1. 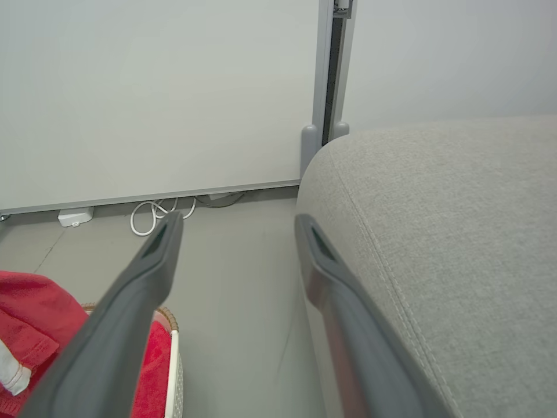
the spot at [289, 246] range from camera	732 millimetres
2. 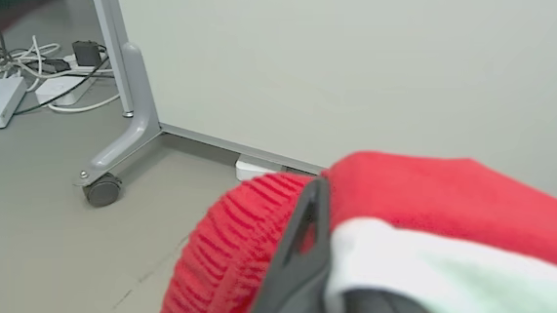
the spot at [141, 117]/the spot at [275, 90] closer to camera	the spot at [275, 90]
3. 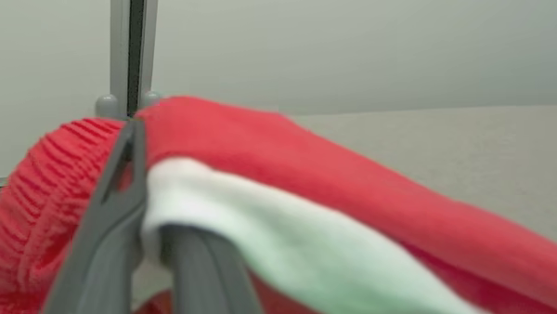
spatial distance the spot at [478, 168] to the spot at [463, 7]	541 millimetres
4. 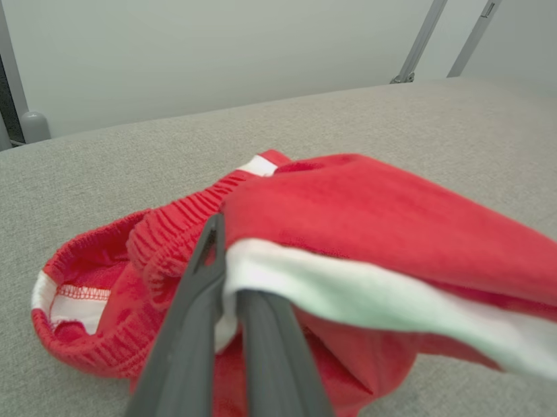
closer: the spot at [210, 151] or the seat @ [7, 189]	the seat @ [7, 189]
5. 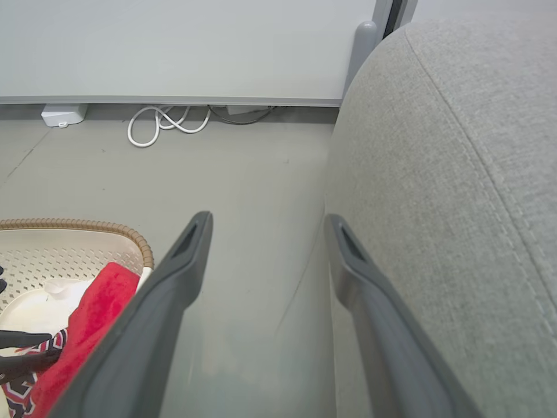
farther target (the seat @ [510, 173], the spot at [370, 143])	the spot at [370, 143]
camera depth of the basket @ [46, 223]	319 millimetres
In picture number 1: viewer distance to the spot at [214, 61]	593 millimetres
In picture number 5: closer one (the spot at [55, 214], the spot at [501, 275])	the spot at [501, 275]
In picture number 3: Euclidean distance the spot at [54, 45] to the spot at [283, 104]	440 millimetres
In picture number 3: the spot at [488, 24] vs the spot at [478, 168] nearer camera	the spot at [478, 168]
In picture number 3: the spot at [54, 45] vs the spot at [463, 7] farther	the spot at [463, 7]
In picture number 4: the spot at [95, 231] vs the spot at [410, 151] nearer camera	the spot at [95, 231]
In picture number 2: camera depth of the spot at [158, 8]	822 millimetres
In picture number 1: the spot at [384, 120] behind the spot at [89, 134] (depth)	109 millimetres
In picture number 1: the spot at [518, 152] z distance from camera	341 millimetres
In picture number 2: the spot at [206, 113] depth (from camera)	906 millimetres
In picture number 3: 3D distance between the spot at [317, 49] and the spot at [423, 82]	279 millimetres
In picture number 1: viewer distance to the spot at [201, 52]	578 millimetres
